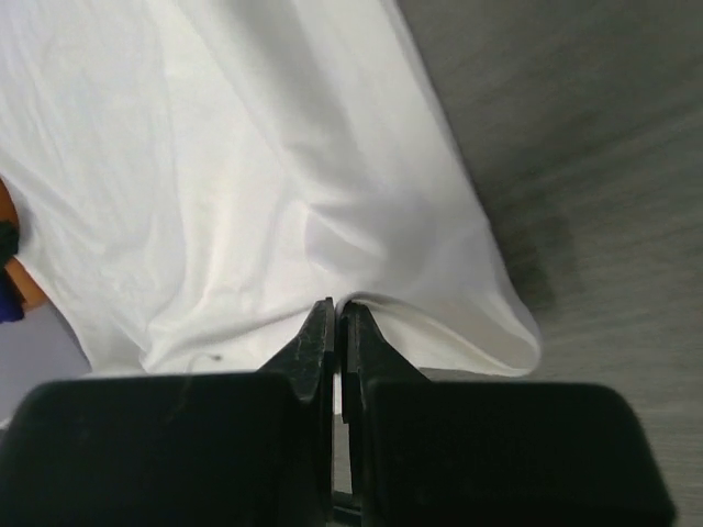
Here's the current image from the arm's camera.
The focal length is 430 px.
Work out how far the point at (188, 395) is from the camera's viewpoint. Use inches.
approximately 1.3 in
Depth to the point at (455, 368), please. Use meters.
approximately 0.201 m
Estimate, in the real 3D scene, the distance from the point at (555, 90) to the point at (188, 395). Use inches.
approximately 5.7 in
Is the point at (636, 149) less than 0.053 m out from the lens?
no
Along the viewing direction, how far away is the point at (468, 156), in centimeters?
approximately 16.5 cm
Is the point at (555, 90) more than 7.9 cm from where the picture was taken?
yes
